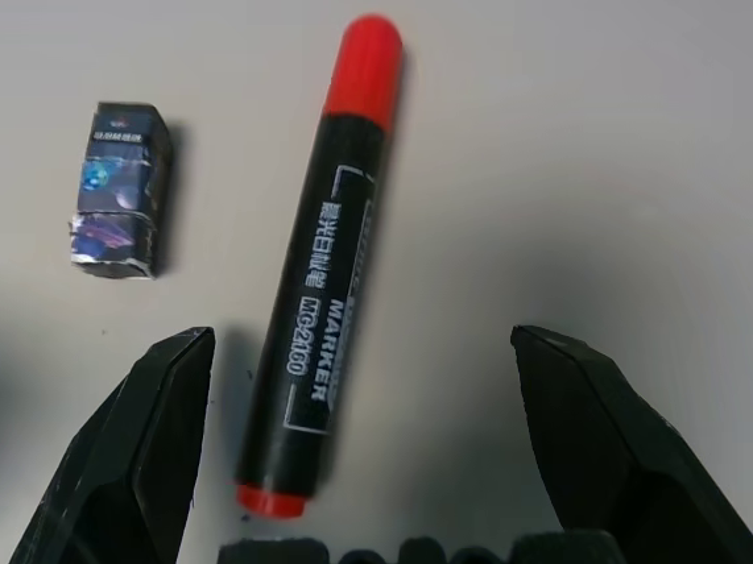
Straight-line distance, the tiny dark block to the red marker: 2 inches.
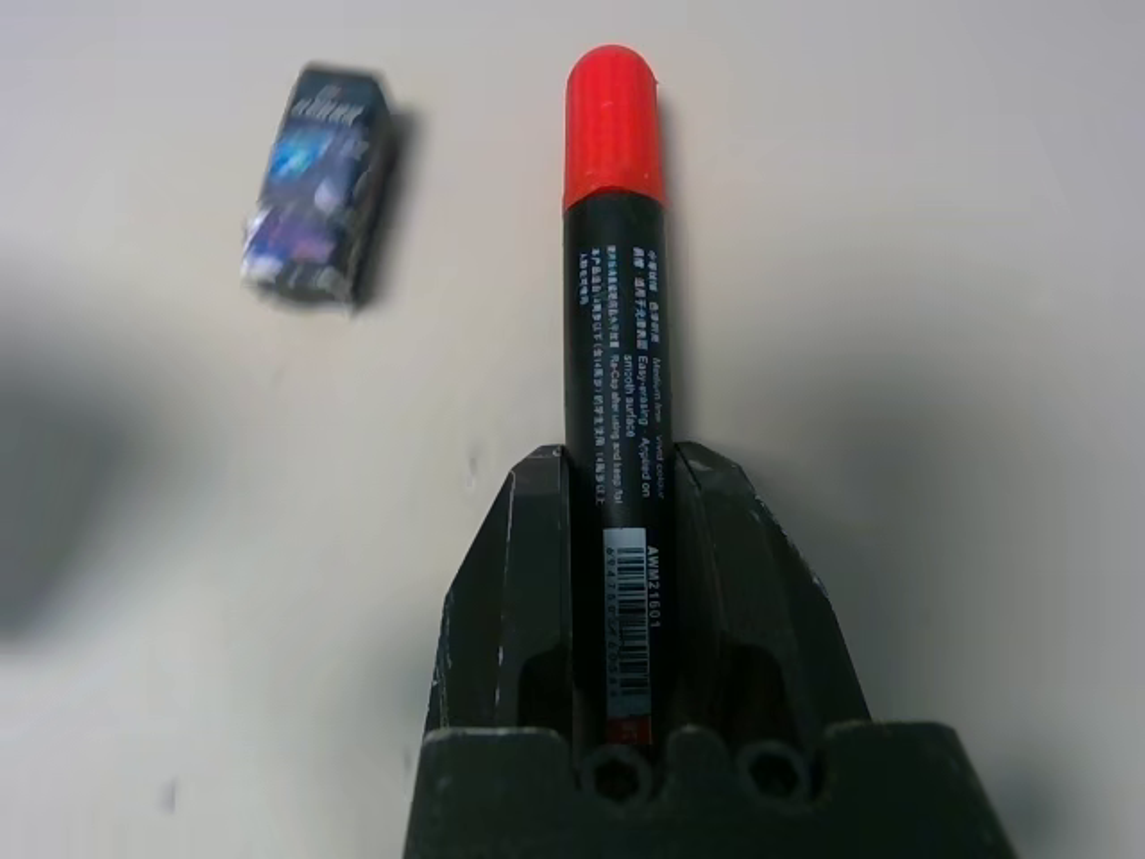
Straight-line distance, the tiny dark block to the red marker: 2 inches.
